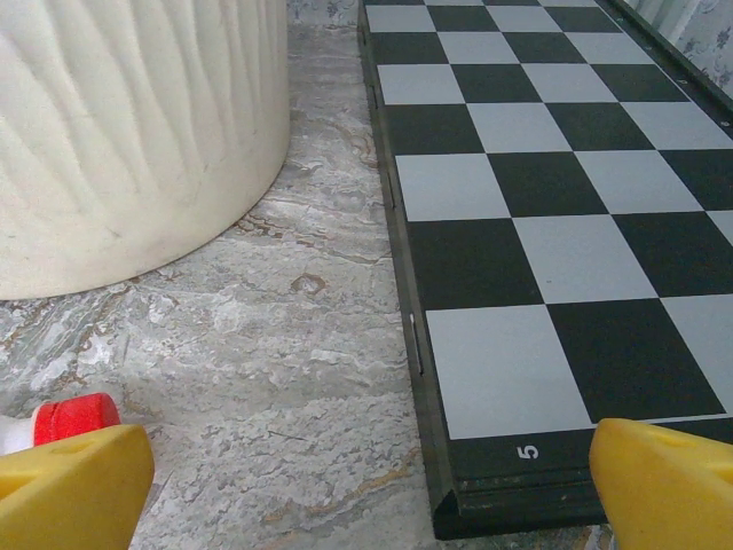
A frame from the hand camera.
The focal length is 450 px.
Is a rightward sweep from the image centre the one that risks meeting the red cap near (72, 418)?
No.
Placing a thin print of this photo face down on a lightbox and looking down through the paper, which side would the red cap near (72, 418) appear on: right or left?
Right.
